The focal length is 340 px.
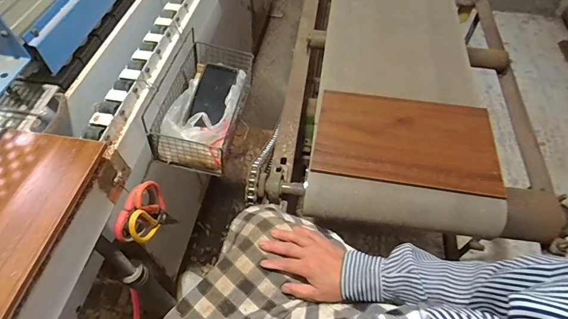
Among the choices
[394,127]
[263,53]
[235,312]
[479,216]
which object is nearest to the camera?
[235,312]

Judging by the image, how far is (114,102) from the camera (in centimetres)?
52.5

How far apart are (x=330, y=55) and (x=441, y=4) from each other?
1.512 ft

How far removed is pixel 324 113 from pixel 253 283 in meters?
0.420

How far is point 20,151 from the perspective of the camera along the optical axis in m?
0.491

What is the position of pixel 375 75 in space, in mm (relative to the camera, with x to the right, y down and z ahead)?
(253, -232, 944)

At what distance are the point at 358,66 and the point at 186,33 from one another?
1.559 ft

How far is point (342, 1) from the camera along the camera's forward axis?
1056 millimetres

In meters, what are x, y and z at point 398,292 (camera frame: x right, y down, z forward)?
(0.158, 0.184, 0.475)

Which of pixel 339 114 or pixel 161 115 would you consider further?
pixel 339 114

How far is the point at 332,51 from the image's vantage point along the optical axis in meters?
0.945

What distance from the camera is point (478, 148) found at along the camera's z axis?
0.751 m

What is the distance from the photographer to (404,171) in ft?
2.352

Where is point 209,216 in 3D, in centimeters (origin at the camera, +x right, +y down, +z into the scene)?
(-31.2, 24.0, 144.6)

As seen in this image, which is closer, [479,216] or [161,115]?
[161,115]

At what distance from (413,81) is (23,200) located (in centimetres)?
91.2

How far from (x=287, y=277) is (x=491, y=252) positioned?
47.49 inches

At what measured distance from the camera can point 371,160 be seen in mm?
731

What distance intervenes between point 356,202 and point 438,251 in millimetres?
914

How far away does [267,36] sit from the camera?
218.2cm

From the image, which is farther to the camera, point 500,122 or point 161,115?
point 500,122

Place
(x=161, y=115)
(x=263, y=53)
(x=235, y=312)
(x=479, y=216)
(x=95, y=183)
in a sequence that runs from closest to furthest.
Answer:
(x=95, y=183) < (x=235, y=312) < (x=161, y=115) < (x=479, y=216) < (x=263, y=53)

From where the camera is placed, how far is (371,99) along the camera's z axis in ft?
2.751
